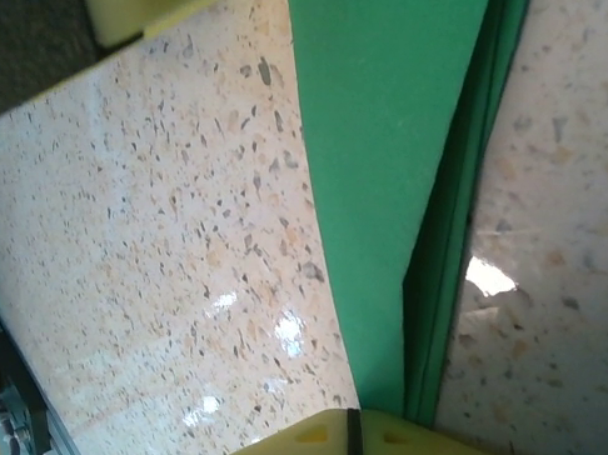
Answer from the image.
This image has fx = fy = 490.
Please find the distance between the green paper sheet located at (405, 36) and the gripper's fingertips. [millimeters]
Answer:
70
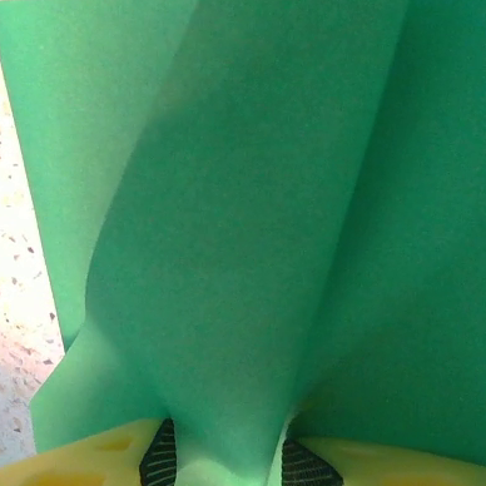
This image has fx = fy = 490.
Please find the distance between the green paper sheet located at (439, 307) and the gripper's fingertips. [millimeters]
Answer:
47
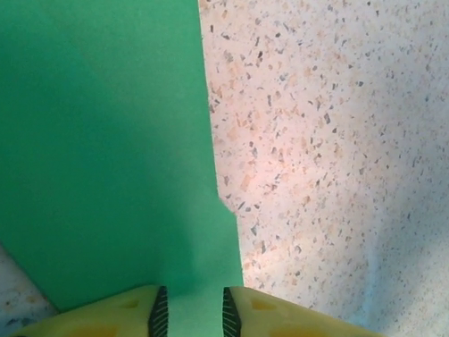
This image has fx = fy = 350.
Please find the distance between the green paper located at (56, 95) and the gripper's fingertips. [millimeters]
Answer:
62
